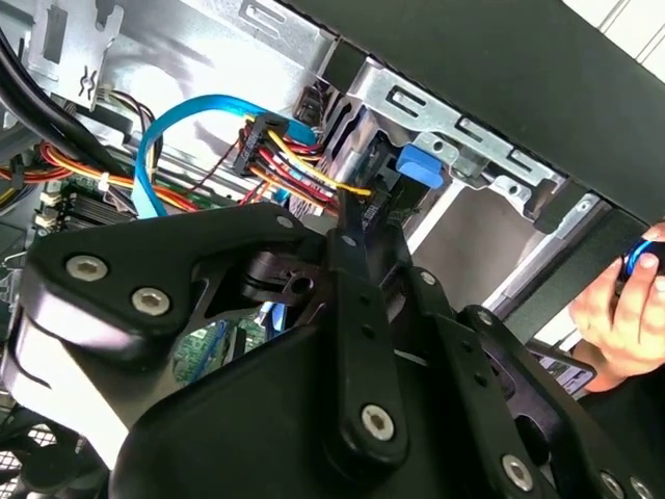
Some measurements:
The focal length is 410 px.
> Who's closer to the camera, the spot at pixel (362, 384) or the spot at pixel (574, 235)?
a. the spot at pixel (574, 235)
b. the spot at pixel (362, 384)
b. the spot at pixel (362, 384)
> How far do you reckon the spot at pixel (362, 352) is from the spot at pixel (22, 372)?
a. 3.6 centimeters
b. 6.3 centimeters
c. 2.0 centimeters
b. 6.3 centimeters
> What's the distance to the spot at pixel (362, 352) from the camera position?
a. 3.7 centimeters
b. 7.7 centimeters
b. 7.7 centimeters
> the spot at pixel (405, 208) or the spot at pixel (313, 70) nearer to camera
a. the spot at pixel (405, 208)
b. the spot at pixel (313, 70)
b. the spot at pixel (313, 70)
> Please identify which of the spot at pixel (22, 372) and the spot at pixel (529, 197) is nearest the camera.
a. the spot at pixel (529, 197)
b. the spot at pixel (22, 372)
b. the spot at pixel (22, 372)
> How far is it from the spot at pixel (405, 208) over to the spot at pixel (574, 235)?
a. 6.3 centimeters
b. 3.7 centimeters
a. 6.3 centimeters
> Give me the direct distance from the spot at pixel (362, 384) to the spot at pixel (529, 197).
a. 11.7 centimeters
b. 32.8 centimeters
c. 23.3 centimeters
d. 16.5 centimeters
a. 11.7 centimeters
